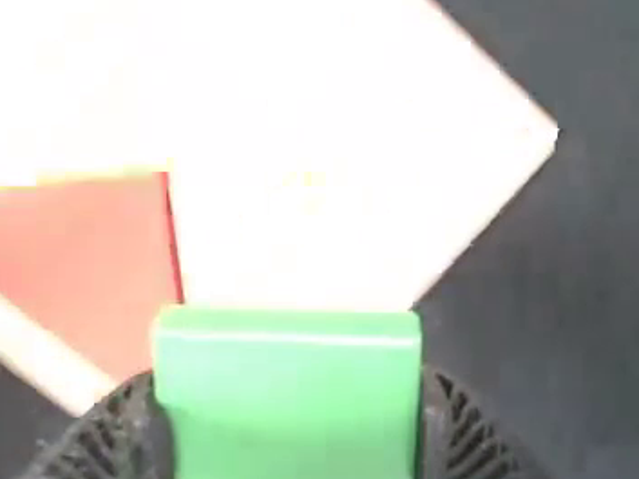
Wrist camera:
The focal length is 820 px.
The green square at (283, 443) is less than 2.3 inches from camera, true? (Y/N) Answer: N
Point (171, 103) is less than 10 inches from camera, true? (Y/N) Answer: Y
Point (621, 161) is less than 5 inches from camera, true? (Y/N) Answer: N
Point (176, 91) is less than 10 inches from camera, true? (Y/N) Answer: Y
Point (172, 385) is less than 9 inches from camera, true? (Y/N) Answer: Y
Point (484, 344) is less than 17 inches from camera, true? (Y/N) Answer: Y
